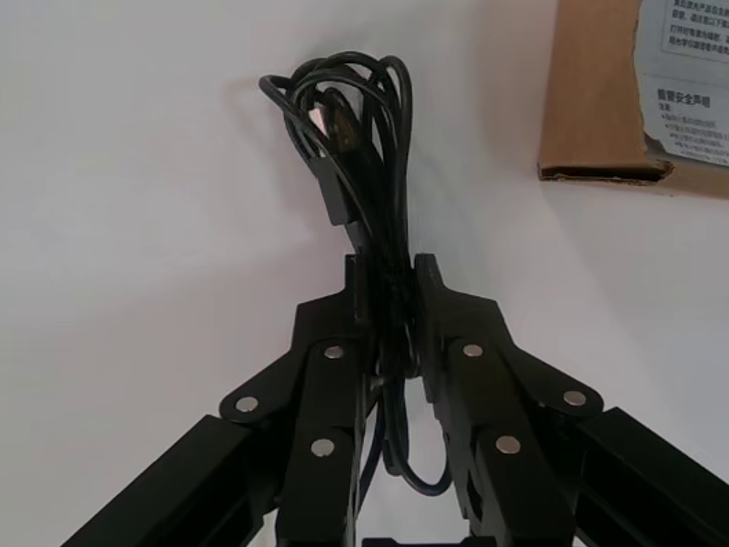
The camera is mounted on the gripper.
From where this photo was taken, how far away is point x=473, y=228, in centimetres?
about 21.0cm
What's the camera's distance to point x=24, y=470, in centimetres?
about 17.3cm
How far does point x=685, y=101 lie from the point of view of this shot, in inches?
about 9.0in
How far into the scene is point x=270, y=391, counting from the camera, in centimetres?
about 10.4cm
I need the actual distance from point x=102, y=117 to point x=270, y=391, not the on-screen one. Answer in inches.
about 4.1in
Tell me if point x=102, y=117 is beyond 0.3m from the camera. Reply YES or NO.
NO
